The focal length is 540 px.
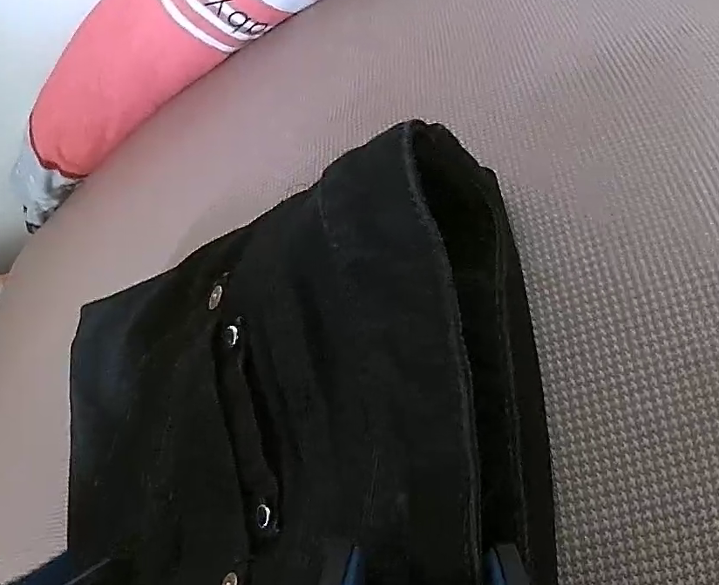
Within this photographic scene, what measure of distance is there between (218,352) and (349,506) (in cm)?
8.3

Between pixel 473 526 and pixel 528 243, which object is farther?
pixel 528 243

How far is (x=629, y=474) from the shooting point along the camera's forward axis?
12.8 cm

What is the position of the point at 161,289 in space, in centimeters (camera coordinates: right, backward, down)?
(-9.2, -23.9, -0.5)

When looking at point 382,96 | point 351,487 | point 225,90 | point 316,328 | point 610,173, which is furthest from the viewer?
point 225,90

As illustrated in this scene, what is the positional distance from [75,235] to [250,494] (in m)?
0.51

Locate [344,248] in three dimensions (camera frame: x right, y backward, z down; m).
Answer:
(-0.004, -0.148, -0.012)

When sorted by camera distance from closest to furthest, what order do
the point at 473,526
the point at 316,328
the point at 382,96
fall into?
the point at 473,526 < the point at 316,328 < the point at 382,96

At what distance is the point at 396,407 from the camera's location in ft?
0.41

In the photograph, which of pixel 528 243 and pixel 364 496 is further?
pixel 528 243

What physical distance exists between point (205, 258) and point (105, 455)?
0.11 meters

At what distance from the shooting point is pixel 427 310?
0.13m

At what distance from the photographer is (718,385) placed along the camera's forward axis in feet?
0.41

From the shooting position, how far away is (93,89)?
53.0 cm

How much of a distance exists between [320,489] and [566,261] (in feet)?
0.36

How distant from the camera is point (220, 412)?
17.5cm

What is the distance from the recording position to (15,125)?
0.65 metres

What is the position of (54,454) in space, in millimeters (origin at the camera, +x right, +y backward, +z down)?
(-237, -351, 108)

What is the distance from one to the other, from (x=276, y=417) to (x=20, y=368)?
47.9 cm

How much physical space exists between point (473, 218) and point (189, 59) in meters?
0.45

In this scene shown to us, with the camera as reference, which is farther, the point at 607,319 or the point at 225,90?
the point at 225,90

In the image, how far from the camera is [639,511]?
12.1 centimetres

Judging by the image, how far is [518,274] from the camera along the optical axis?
17.7 centimetres
